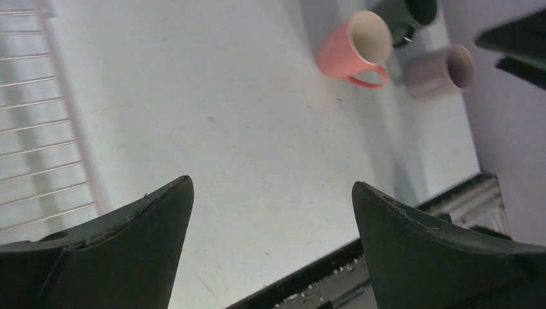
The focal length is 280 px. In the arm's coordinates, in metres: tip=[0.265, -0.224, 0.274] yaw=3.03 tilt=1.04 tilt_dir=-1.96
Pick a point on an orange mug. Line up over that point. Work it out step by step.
Orange mug: at (348, 43)
Going straight down, the gripper lands at: (192, 185)
Offset right in the image ~ 0.193 m
Offset up in the image ~ 0.202 m
Image right, in the arm's axes = (cos(yaw), sin(yaw)) = (cos(3.03), sin(3.03)) = (-0.994, 0.111)
Image up, in the arm's axes = (-sin(yaw), cos(yaw)) = (-0.111, -0.994)
Move = offset right * image right + offset up * image up = 0.193 * (-0.994, 0.111) + 0.202 * (-0.111, -0.994) = (-0.214, -0.179) m
Goal = tip + move = (0.265, -0.224) + (-0.214, -0.179) = (0.051, -0.403) m
Length of the move = sqrt((-0.214)**2 + (-0.179)**2) = 0.279 m
Lined up already (within 0.02 m)? 0.279 >= 0.02, so no
